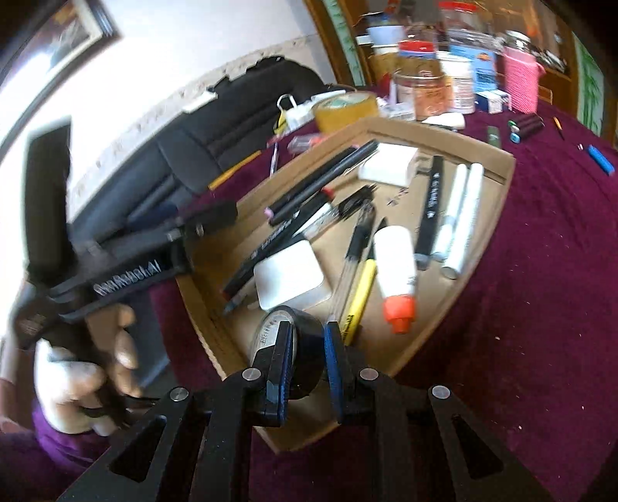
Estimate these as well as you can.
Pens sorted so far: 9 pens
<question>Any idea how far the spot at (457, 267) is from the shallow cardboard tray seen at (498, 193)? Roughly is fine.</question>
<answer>12cm.</answer>
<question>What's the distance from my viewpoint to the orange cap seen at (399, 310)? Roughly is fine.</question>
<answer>14cm.</answer>
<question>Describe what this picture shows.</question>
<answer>A black gripper reaches into a shallow brown tray of pens, markers and white items on a dark purple cloth, with jars and other clutter behind it.</answer>
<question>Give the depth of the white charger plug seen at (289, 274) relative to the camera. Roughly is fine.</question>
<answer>17cm.</answer>
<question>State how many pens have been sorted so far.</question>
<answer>9 pens</answer>
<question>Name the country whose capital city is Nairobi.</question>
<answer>Kenya</answer>
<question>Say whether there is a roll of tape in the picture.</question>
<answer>Yes, there is.</answer>
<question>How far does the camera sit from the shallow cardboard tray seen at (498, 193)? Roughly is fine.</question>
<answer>17cm.</answer>
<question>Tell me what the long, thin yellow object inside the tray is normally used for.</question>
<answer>Writing or drawing</answer>
